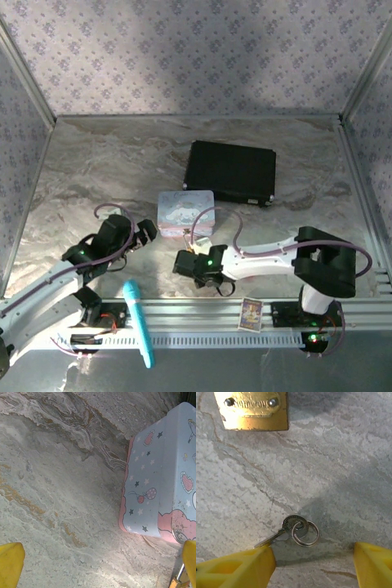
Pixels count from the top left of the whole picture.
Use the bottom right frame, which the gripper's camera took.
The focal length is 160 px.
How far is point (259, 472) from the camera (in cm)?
8.4
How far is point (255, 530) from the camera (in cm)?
8.9
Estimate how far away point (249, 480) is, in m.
0.085
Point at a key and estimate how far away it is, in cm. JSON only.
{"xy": [289, 522], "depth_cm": 8.9}
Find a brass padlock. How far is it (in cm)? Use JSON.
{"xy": [254, 412], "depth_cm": 6.6}
